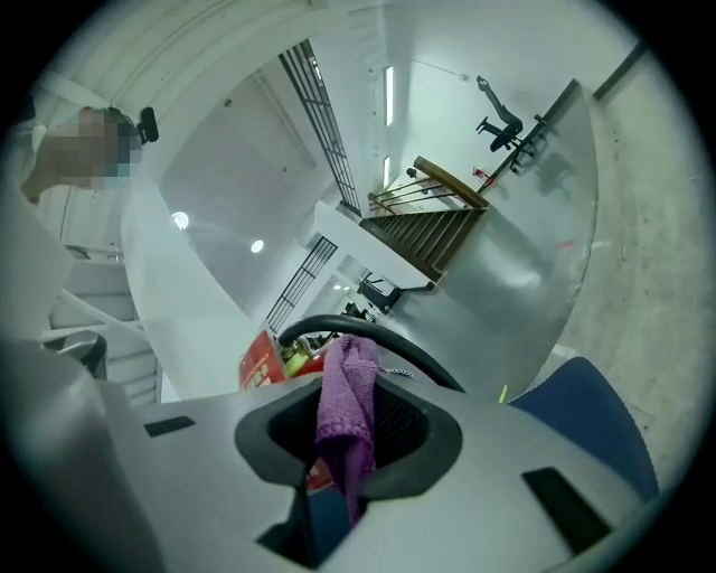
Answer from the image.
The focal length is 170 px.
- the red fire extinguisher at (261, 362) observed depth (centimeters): 15.0
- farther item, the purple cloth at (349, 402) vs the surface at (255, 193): surface at (255, 193)
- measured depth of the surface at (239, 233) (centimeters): 458.1
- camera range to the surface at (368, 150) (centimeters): 280.1
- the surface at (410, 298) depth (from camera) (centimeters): 291.8
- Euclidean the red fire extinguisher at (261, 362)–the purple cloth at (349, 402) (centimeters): 11.9
